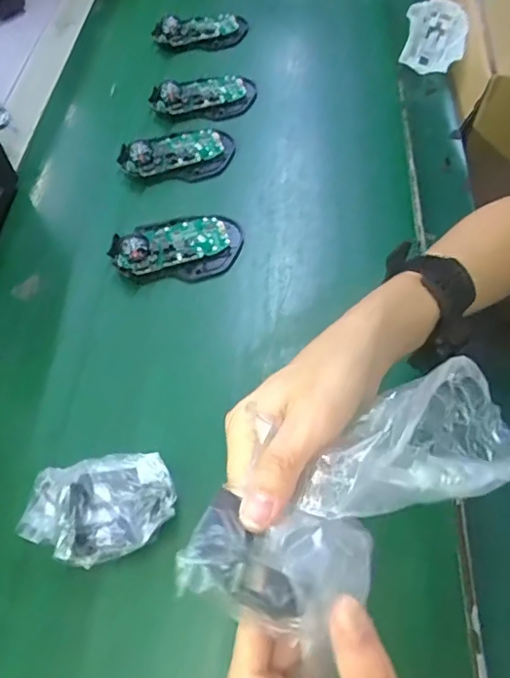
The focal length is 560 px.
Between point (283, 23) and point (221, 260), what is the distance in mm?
562

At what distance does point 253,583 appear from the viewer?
0.215 meters

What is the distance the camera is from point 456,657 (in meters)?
0.398

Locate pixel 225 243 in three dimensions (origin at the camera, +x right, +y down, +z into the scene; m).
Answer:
(-0.027, -0.088, 0.509)

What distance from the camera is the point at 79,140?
0.671 m

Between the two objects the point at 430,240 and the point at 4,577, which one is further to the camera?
the point at 430,240

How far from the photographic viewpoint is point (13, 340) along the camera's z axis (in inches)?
18.57

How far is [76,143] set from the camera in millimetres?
669

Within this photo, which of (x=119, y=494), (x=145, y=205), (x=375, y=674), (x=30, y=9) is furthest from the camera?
(x=30, y=9)

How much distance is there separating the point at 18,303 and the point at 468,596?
41.0 cm

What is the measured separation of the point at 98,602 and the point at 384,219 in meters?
0.408

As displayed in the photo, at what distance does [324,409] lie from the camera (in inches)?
10.36

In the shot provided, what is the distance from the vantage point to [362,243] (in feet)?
1.702

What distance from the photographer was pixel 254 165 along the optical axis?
59.2cm

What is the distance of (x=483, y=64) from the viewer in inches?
27.83

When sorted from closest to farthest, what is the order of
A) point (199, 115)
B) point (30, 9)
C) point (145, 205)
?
point (145, 205)
point (199, 115)
point (30, 9)

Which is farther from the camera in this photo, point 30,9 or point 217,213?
point 30,9

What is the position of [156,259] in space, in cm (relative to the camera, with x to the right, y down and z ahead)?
(-8.6, -7.0, 49.0)

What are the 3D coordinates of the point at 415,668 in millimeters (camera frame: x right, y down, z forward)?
(113, 231, 400)

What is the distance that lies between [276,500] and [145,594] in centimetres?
19.3

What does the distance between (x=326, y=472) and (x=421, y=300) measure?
0.135m

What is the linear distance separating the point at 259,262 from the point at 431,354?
0.643 feet

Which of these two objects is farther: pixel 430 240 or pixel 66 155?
pixel 66 155
